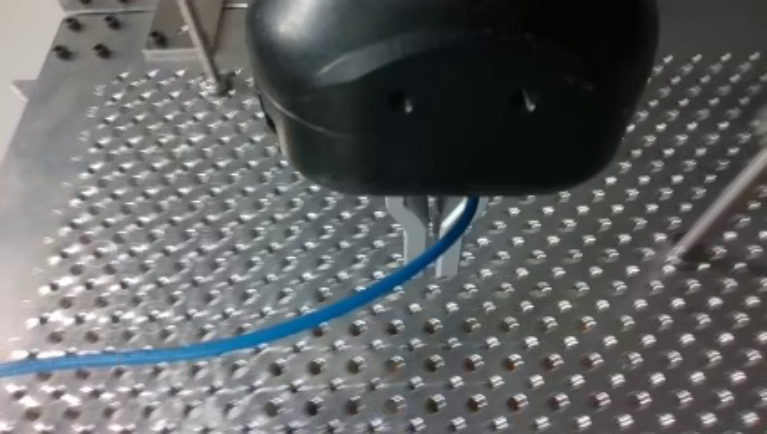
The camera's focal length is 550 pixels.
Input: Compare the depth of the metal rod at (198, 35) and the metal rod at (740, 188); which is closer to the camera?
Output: the metal rod at (740, 188)
